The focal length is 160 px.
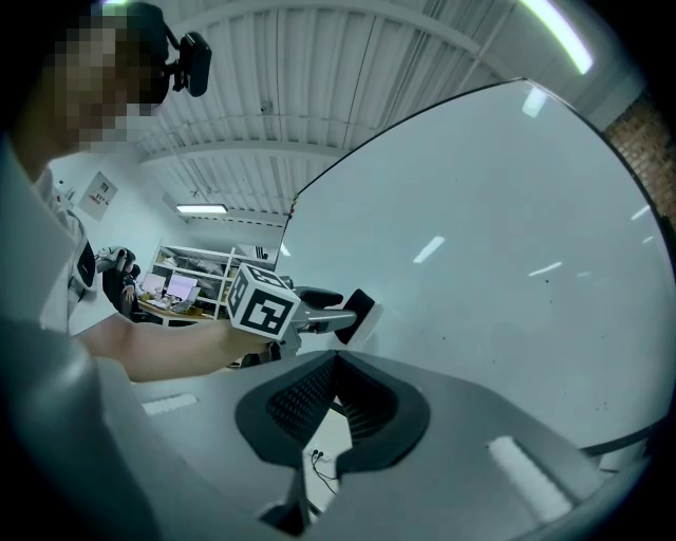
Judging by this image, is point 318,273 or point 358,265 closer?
point 358,265

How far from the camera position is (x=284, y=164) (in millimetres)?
2104

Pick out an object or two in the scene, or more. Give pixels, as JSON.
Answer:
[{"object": "eraser", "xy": [358, 315]}]

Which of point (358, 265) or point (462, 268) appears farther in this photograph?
point (358, 265)

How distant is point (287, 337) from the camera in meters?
0.206

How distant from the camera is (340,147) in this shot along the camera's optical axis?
194.8 centimetres

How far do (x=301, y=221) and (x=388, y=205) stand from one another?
486 millimetres

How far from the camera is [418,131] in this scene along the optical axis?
412 mm

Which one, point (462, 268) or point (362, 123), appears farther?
point (362, 123)

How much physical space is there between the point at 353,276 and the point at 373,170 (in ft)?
1.268

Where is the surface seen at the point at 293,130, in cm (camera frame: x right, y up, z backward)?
(-62.7, 185.5, -170.1)

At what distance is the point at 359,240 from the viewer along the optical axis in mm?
434

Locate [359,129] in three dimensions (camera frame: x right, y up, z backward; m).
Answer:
(0.254, 1.794, -1.664)

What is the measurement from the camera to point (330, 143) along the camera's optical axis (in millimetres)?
1895

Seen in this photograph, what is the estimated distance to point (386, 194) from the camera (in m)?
0.421

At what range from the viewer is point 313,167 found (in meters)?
2.161

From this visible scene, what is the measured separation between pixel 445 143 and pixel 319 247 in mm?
515

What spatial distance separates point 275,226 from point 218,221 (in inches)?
58.85
